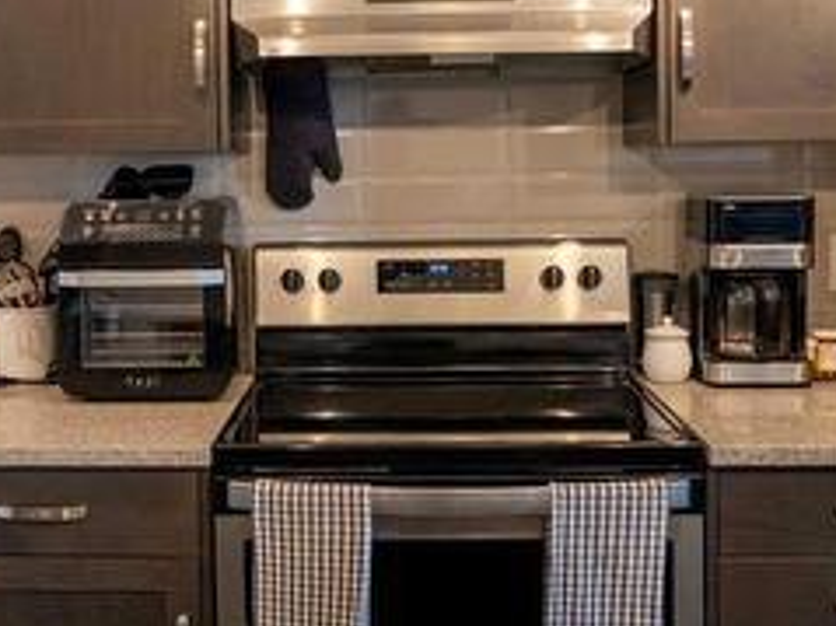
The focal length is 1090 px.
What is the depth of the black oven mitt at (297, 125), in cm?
221.1
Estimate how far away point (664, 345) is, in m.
2.131
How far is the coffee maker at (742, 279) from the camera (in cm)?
206.4
